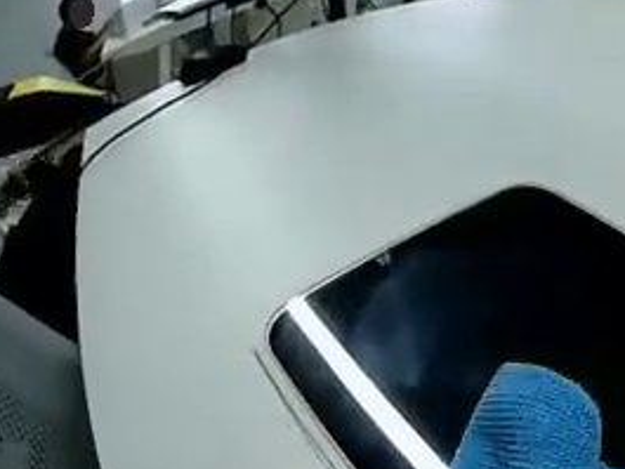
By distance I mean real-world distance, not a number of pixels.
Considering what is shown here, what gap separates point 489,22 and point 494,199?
1.530ft

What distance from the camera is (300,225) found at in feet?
0.882

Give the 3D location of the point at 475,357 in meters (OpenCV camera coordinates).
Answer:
(0.055, 0.042, 0.159)

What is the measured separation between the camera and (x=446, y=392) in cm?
15.1

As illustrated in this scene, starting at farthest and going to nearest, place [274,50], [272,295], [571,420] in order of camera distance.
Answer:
[274,50], [272,295], [571,420]

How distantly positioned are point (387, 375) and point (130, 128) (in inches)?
19.66

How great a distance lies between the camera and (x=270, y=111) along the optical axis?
440 millimetres

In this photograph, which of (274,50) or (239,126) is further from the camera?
(274,50)

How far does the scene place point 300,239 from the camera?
0.257 meters

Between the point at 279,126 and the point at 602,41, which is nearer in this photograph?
the point at 279,126

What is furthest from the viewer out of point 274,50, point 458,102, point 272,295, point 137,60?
point 137,60

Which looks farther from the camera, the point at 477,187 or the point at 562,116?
the point at 562,116

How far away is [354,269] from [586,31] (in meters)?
0.498

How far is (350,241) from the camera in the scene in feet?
0.797

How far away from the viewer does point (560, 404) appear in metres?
0.109

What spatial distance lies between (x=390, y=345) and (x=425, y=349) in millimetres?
14

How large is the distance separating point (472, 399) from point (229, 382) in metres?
0.097

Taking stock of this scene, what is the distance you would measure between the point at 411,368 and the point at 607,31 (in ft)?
1.845

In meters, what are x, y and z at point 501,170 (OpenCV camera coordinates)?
(0.102, -0.038, 0.264)

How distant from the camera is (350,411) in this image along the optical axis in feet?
0.517

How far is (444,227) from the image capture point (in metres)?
0.225

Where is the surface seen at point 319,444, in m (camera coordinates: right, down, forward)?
(0.000, 0.067, 0.154)

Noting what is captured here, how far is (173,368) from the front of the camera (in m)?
0.211
